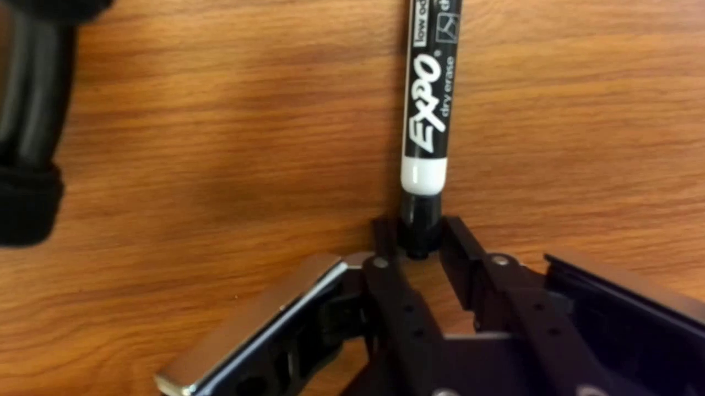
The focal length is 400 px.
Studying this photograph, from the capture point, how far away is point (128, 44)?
0.155 metres

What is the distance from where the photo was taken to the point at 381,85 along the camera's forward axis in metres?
0.169

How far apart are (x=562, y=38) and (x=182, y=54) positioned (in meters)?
0.155

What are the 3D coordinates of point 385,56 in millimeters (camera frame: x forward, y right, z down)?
(165, 13, -58)

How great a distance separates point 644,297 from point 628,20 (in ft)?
0.417

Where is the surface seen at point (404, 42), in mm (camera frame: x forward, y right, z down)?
(164, 20, -64)

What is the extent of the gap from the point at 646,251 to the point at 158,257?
0.239 metres

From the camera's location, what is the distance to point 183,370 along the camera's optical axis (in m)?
0.083

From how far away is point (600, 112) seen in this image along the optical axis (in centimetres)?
18.2

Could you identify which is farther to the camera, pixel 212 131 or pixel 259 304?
pixel 212 131

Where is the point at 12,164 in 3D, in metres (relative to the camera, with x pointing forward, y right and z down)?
(0.141, -0.119, -0.012)

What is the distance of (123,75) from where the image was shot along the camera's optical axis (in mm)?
158

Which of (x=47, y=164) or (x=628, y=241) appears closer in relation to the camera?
(x=47, y=164)

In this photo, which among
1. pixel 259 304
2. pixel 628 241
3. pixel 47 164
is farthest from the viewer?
pixel 628 241

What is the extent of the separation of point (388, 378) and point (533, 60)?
0.149 m

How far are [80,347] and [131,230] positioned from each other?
67 mm

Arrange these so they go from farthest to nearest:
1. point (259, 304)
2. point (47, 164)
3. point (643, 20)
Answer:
1. point (643, 20)
2. point (47, 164)
3. point (259, 304)

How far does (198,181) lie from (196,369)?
0.105 m

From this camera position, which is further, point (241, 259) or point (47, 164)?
point (241, 259)

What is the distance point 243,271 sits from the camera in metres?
0.188

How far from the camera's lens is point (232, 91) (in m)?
0.163

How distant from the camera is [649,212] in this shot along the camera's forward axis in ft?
0.658

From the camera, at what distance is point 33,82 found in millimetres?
138
